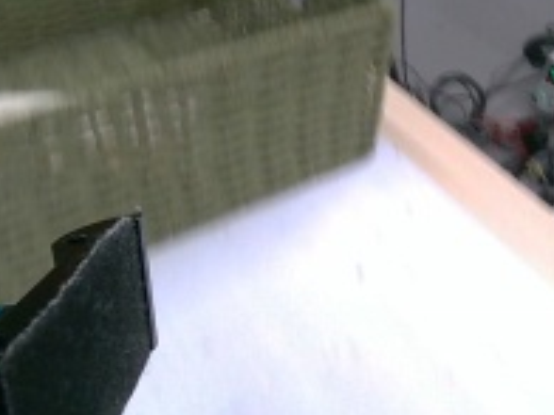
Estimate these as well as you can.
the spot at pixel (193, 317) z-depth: 35cm
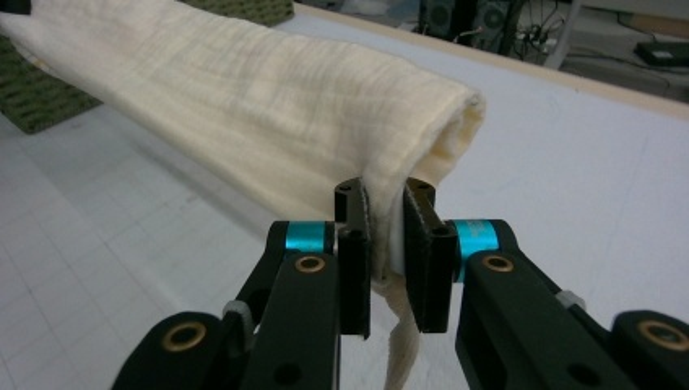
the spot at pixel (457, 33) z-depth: 159cm
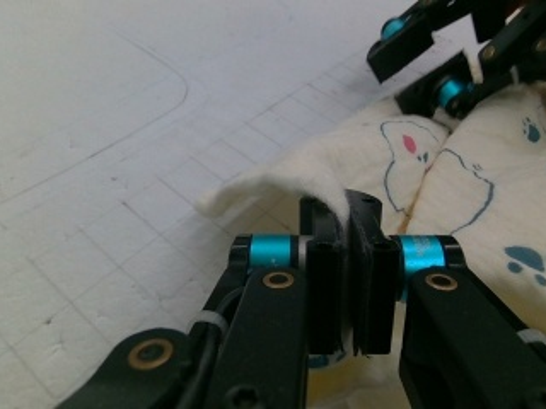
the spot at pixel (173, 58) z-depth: 24cm
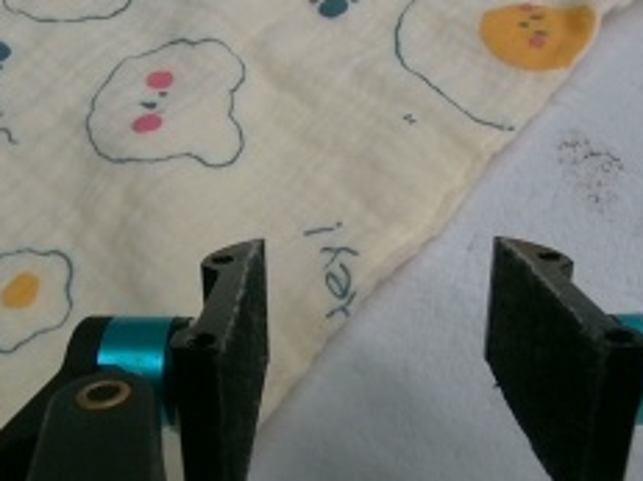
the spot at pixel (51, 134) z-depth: 18cm
